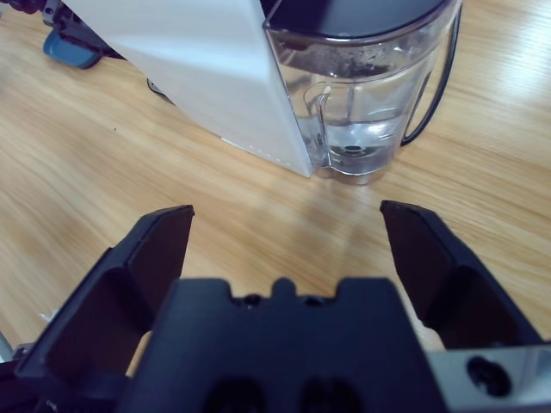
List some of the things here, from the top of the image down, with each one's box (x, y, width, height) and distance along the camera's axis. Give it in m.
white coffee machine: [64, 0, 397, 183]; 0.139 m
clear plastic water tank: [264, 0, 197, 182]; 0.114 m

